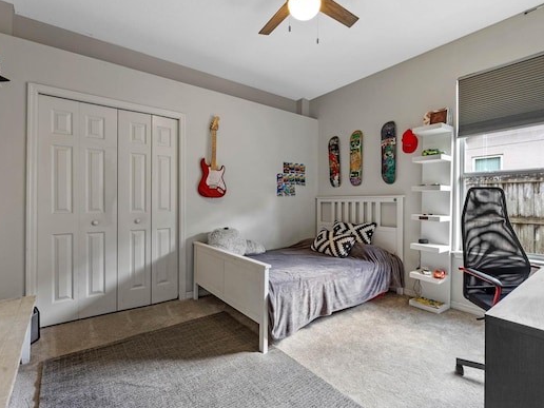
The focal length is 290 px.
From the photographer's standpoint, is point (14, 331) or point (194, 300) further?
point (194, 300)

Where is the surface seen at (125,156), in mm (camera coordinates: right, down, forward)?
(-1404, -462, 2906)

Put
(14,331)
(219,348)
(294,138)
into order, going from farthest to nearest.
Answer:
(294,138)
(219,348)
(14,331)

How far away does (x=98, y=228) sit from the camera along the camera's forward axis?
2.78 m

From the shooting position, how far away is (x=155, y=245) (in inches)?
121

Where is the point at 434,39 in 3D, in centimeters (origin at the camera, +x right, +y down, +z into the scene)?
(160, -161, 269)

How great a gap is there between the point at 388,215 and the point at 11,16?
4.01m

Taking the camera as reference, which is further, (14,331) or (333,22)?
(333,22)

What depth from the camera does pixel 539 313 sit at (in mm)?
881

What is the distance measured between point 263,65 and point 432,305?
3.16m

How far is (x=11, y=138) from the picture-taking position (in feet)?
7.92

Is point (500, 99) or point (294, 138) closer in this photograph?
point (500, 99)

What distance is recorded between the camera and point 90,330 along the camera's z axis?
97.8 inches

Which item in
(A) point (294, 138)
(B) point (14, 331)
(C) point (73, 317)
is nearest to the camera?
(B) point (14, 331)

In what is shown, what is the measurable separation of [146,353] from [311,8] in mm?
2568

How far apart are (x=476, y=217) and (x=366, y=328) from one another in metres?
1.24

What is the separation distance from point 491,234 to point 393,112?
6.25ft

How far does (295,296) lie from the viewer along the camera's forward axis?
89.2 inches

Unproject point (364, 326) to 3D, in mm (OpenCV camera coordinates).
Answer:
(803, 1053, 2432)

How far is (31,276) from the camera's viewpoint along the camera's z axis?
8.18 ft

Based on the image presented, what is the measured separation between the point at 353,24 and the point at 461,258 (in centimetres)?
236

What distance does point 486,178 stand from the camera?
2578mm

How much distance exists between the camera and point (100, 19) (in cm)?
262
